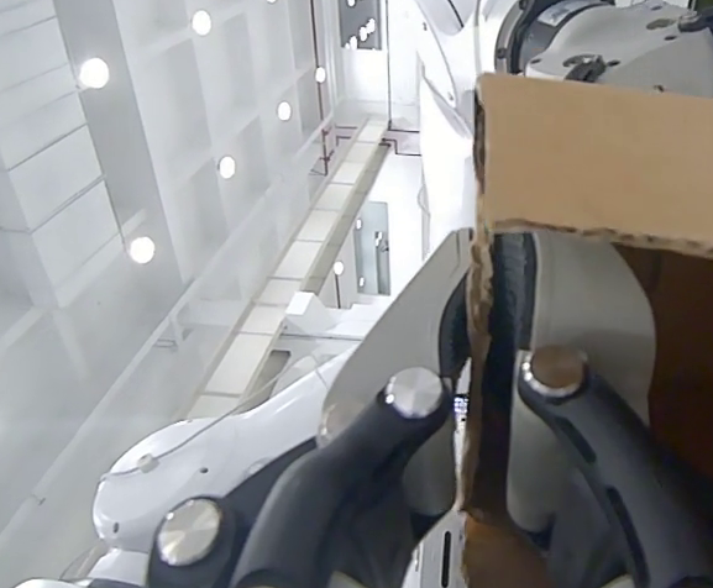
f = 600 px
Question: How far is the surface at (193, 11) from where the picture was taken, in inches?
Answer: Approximately 230.7 in.

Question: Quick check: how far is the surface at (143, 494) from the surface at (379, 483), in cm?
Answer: Approximately 48.0 cm.

